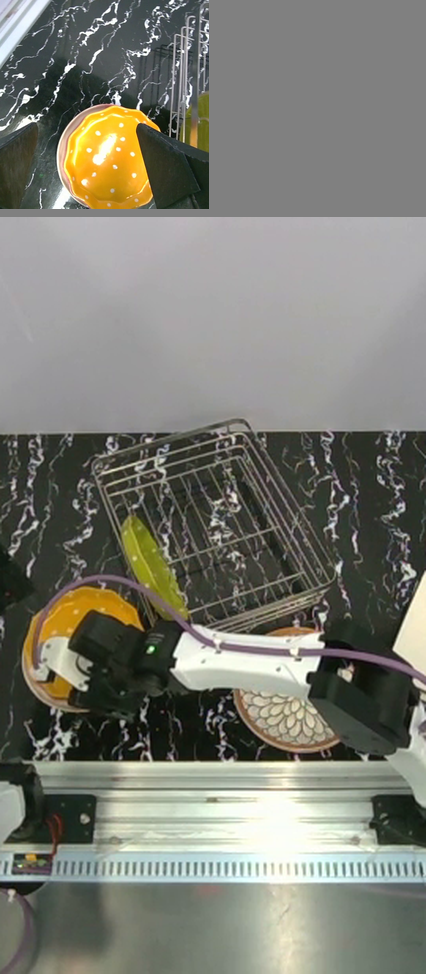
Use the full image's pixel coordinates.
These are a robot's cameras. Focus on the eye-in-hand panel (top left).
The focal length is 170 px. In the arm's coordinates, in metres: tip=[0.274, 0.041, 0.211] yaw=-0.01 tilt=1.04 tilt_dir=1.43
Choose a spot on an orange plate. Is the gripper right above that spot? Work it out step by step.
Orange plate: pixel (112, 161)
Going straight down, the gripper lands at: (68, 131)
Gap right in the picture ≈ 0.084 m
Gap up in the picture ≈ -0.057 m
Picture right, in the arm's axes = (cos(yaw), sin(yaw)) = (cos(-0.01), sin(-0.01)) = (1.000, -0.010)
Picture up, in the arm's axes = (-sin(yaw), cos(yaw)) = (0.010, 1.000)
Move = gap right × picture right + gap up × picture up = 0.084 × (1.000, -0.010) + (-0.057) × (0.010, 1.000) = (0.083, -0.058) m
Target = tip + move = (0.274, 0.041) + (0.083, -0.058) = (0.357, -0.017) m
Distance to move = √(0.083² + (-0.058)²) = 0.101 m
Lined up (within 0.02 m)? 0.101 ≥ 0.02, so no
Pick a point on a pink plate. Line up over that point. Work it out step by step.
Pink plate: pixel (63, 153)
Going straight down, the gripper lands at: (68, 131)
Gap right in the picture ≈ -0.008 m
Gap up in the picture ≈ -0.043 m
Picture right, in the arm's axes = (cos(yaw), sin(yaw)) = (cos(-0.01), sin(-0.01)) = (1.000, -0.010)
Picture up, in the arm's axes = (-sin(yaw), cos(yaw)) = (0.010, 1.000)
Move = gap right × picture right + gap up × picture up = -0.008 × (1.000, -0.010) + (-0.043) × (0.010, 1.000) = (-0.008, -0.043) m
Target = tip + move = (0.274, 0.041) + (-0.008, -0.043) = (0.266, -0.002) m
Distance to move = √((-0.008)² + (-0.043)²) = 0.044 m
Lined up already (within 0.02 m)? 0.044 ≥ 0.02, so no
